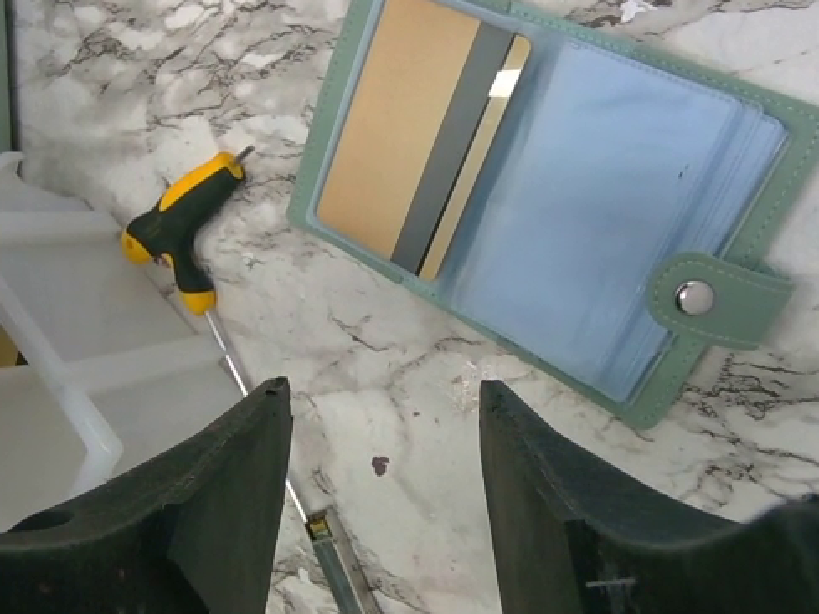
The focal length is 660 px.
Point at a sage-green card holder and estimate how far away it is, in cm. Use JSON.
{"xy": [580, 188], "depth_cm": 20.1}
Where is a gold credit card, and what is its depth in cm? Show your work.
Location: (442, 69)
Edge pixels: (365, 248), (462, 14)
Apparent span = √((462 − 365)² + (248 − 14)²) = 253 px
Actual span ≈ 8.5 cm
Distance from the camera = focal length × actual span ÷ apparent span = 660 × 8.5 ÷ 253 = 22.2 cm
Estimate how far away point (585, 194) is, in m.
0.200
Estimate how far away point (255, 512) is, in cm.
11.3
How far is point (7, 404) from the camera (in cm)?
34.0
